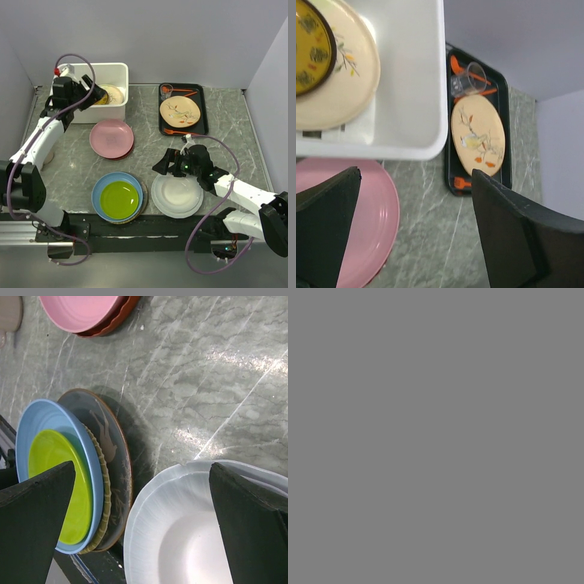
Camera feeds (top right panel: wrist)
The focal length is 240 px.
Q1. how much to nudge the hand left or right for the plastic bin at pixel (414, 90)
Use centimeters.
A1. 1.0 cm left

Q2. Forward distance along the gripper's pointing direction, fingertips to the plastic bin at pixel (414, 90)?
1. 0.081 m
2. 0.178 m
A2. 2

